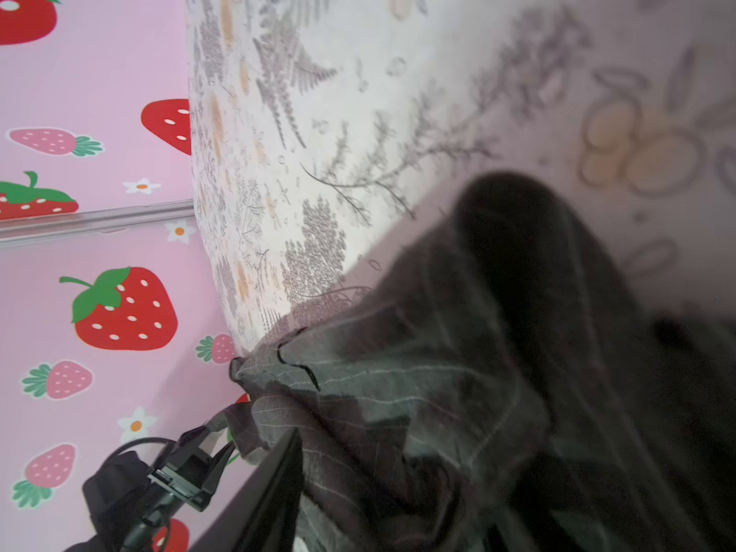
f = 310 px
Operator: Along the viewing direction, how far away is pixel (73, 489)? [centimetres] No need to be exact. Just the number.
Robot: 61
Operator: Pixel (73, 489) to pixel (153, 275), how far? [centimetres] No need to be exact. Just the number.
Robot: 39
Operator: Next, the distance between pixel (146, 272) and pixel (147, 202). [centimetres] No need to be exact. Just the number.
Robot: 15
